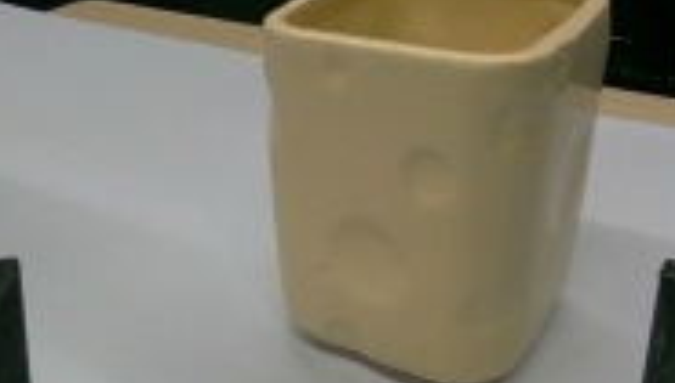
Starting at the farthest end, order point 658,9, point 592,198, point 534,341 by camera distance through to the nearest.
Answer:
1. point 658,9
2. point 592,198
3. point 534,341

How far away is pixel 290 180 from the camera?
0.777 feet

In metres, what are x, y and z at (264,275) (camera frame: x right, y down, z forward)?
(-0.029, 0.033, 0.309)

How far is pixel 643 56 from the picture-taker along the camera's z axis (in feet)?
6.506

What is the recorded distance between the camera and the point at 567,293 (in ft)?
0.976

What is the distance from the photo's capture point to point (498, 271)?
0.224 meters

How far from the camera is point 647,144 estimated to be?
1.330ft

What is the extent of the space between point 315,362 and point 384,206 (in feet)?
0.236

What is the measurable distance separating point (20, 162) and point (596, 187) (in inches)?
11.16

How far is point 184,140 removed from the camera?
0.419 metres

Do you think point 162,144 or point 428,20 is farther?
point 162,144

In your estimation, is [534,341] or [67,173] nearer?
[534,341]

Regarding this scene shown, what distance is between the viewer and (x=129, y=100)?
0.472 meters

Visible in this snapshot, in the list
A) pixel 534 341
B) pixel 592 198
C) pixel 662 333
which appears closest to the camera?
pixel 662 333

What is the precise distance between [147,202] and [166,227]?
0.026 m

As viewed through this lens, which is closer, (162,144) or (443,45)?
(443,45)

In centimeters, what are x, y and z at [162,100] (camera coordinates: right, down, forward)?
(-10.5, -5.4, 47.1)

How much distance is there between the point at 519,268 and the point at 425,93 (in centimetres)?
6.1

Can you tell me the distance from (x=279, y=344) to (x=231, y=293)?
0.037 m

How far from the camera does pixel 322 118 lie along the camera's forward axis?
0.219 meters

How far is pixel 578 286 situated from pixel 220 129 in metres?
0.212

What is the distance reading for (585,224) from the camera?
340mm

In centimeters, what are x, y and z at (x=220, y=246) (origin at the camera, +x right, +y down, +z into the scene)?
(-4.9, 2.3, 32.9)
